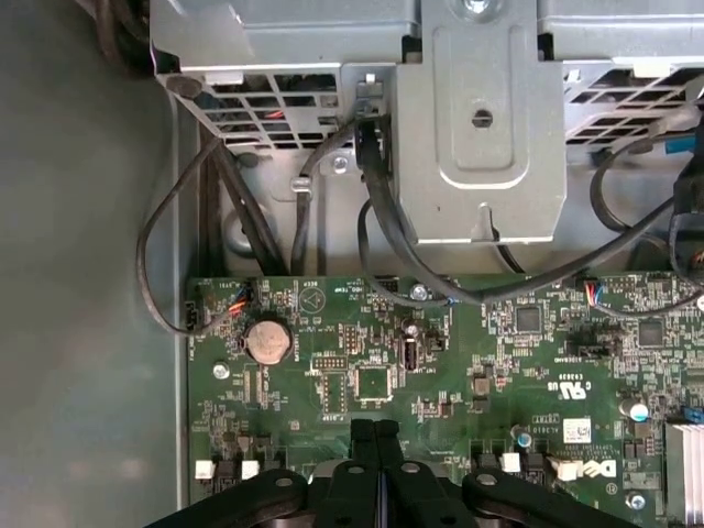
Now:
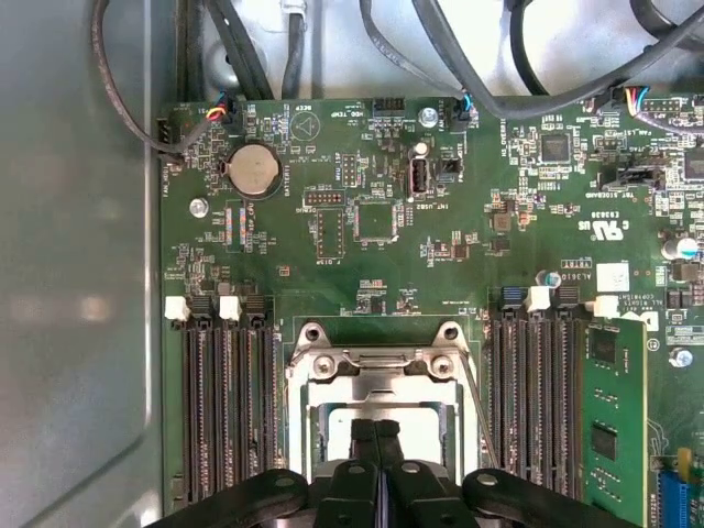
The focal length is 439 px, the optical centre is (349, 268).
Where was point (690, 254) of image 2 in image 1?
[641, 418]
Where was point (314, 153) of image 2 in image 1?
[320, 323]
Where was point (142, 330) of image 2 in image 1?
[174, 482]
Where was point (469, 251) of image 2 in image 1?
[453, 409]
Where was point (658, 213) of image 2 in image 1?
[616, 375]
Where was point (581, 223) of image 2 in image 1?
[550, 384]
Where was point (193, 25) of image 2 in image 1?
[212, 199]
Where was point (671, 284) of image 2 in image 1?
[627, 436]
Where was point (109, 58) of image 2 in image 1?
[148, 273]
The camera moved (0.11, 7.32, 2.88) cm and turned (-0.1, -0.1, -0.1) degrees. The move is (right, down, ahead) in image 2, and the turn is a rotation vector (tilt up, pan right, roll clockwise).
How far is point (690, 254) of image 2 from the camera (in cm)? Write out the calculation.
In image 1: (641, 418)
Lens distortion: small
Corrected for the turn = (641, 418) rotated by (0.1, 0.1, 0.1) degrees = (642, 418)
Disparity in y = 418 - 254 = 164 px
Pixels from centre = 418 - 268 = 150 px
Depth = (focal length × move down - pixels from centre × move ahead) / disparity = (439 × 7.32 - 150 × 2.88) / 164 = (3213.48 - 432) / 164 = 2781.48 / 164 = 17.0 cm
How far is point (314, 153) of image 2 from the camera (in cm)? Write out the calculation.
In image 1: (320, 323)
Lens distortion: small
Corrected for the turn = (320, 323) rotated by (0.1, 0.1, 0.1) degrees = (321, 322)
Disparity in y = 322 - 153 = 169 px
Pixels from centre = 322 - 268 = 54 px
Depth = (focal length × move down - pixels from centre × move ahead) / disparity = (439 × 7.32 - 54 × 2.88) / 169 = (3213.48 - 155.52) / 169 = 3057.96 / 169 = 18.1 cm
